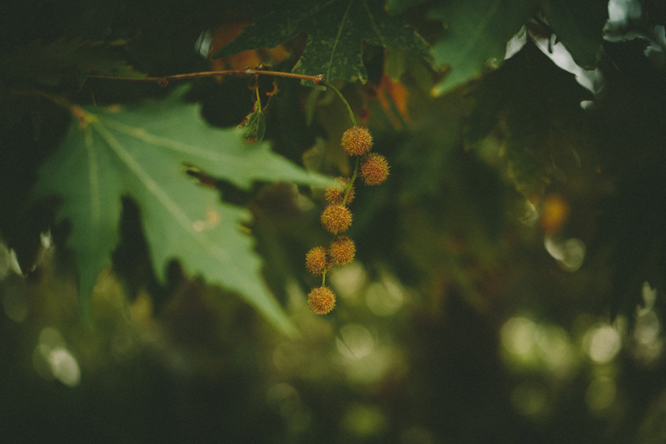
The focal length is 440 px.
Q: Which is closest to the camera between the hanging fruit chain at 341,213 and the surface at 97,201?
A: The surface at 97,201 is closest.
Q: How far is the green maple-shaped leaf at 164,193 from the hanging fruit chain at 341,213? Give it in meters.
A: approx 0.12 m
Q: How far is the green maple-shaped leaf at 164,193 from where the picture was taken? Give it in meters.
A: Roughly 0.27 m.
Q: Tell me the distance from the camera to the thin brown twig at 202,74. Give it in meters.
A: Looks like 0.32 m.
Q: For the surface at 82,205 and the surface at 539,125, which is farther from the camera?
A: The surface at 539,125, it's more distant.
